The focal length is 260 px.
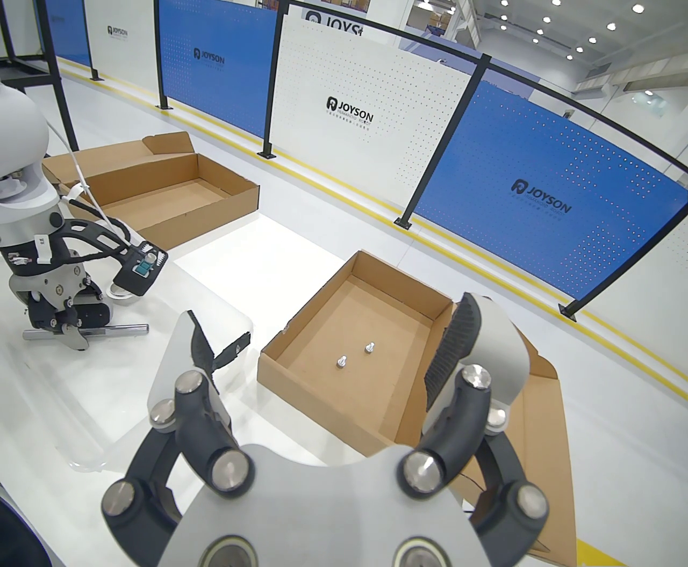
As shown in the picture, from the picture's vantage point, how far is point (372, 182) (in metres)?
2.003

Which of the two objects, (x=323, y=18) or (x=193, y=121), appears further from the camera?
(x=193, y=121)

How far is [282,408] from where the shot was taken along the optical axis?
0.339m

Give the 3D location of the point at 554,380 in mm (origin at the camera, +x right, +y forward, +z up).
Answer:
(414, 467, -180)

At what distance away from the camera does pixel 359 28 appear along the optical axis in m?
1.561

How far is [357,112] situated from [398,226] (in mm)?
863

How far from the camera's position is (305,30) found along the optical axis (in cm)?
160.6

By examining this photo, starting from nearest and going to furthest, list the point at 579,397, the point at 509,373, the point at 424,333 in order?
the point at 509,373, the point at 424,333, the point at 579,397

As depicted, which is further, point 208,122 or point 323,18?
point 208,122

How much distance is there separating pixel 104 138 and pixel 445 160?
7.883 ft

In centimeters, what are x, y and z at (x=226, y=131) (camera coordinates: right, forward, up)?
(-97.8, 228.7, 138.6)

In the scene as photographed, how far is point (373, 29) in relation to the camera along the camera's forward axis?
5.012ft

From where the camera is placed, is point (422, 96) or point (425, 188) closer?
point (422, 96)

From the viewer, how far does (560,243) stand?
1635mm

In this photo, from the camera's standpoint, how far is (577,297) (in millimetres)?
1757

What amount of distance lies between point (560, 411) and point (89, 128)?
9.745 feet

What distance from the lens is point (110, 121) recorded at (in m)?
1.966

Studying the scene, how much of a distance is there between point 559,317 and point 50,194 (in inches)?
94.04

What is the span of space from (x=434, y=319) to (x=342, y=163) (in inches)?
71.71

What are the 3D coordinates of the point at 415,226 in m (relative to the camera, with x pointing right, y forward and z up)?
(0.632, 2.014, 0.443)

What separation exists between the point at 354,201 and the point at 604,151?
60.06 inches

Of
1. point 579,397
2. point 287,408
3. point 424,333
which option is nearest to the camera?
point 287,408

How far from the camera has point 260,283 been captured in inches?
18.77
